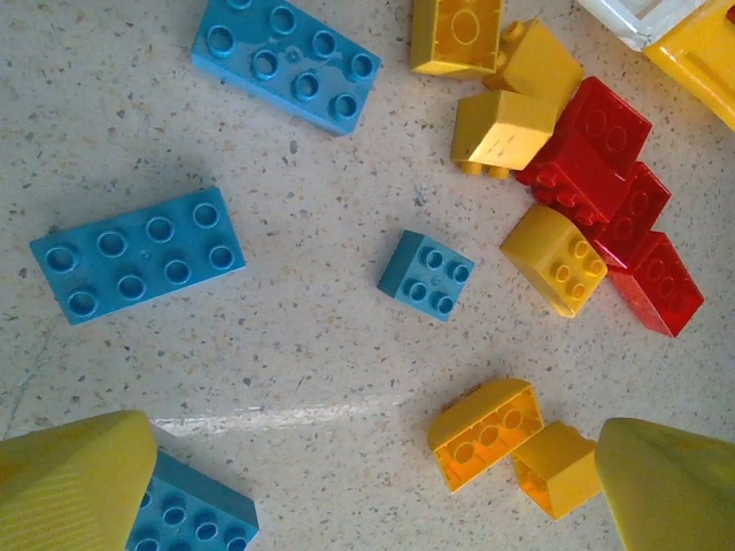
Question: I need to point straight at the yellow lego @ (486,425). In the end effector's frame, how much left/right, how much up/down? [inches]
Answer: right by 2.3 inches and down by 4.0 inches

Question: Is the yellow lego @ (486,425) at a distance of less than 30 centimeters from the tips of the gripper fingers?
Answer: yes

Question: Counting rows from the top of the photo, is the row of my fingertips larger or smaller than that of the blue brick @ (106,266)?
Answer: larger

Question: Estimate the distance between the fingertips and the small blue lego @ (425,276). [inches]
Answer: about 4.6 inches

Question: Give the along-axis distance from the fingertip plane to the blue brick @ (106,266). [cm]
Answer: about 6.9 centimeters

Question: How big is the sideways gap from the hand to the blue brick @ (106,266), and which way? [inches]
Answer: left by 3.7 inches

